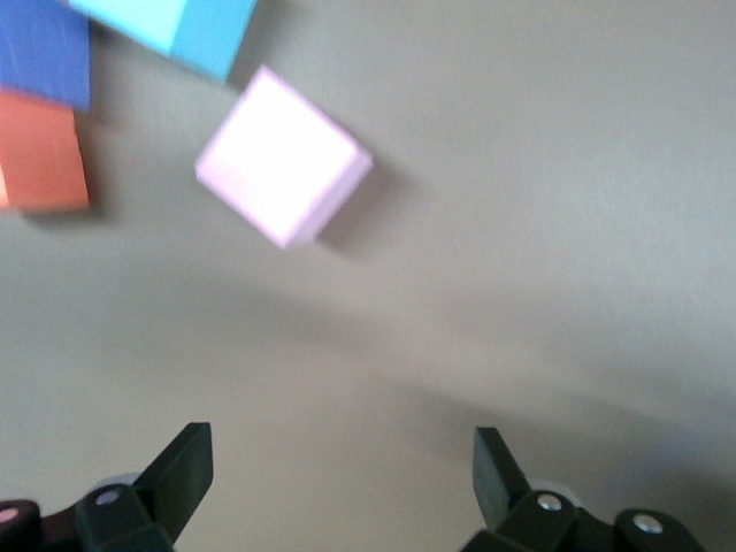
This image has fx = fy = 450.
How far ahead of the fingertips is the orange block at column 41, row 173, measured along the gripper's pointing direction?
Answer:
about 11.6 cm
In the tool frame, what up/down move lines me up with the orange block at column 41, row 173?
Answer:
11.8 cm up
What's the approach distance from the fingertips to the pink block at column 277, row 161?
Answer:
about 6.5 cm
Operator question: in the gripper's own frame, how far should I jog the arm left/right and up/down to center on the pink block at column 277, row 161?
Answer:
3.6 cm left; 11.6 cm up
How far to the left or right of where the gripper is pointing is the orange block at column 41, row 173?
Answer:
19.1 cm left
